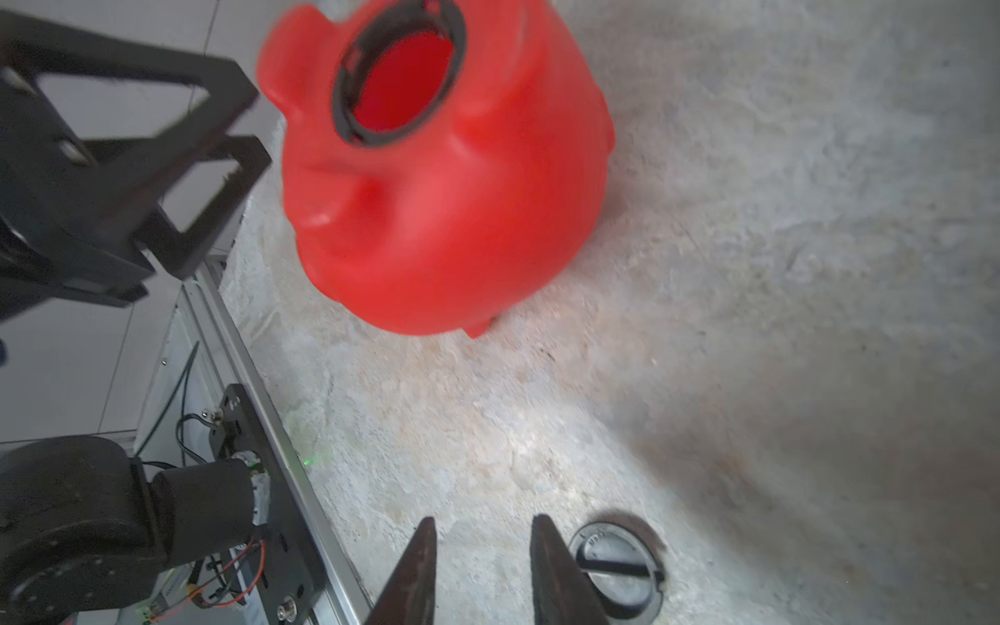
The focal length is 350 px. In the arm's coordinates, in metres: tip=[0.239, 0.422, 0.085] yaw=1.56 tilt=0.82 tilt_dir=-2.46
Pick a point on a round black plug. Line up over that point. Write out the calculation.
Round black plug: at (620, 568)
Going straight down, the gripper lands at: (578, 476)
Error right in the picture ≈ 0.016 m
Error up in the picture ≈ -0.031 m
Picture right, in the arm's axes = (cos(yaw), sin(yaw)) = (cos(1.56), sin(1.56)) = (0.011, 1.000)
Picture up, in the arm's axes = (-sin(yaw), cos(yaw)) = (-1.000, 0.011)
Move = error right * picture right + error up * picture up = 0.016 * (0.011, 1.000) + (-0.031) * (-1.000, 0.011) = (0.031, 0.016) m
Goal = tip + move = (0.239, 0.422) + (0.031, 0.016) = (0.270, 0.438) m
Length of the move = sqrt(0.031^2 + 0.016^2) = 0.035 m
Lined up to begin with (within 0.02 m)? 0.035 >= 0.02, so no
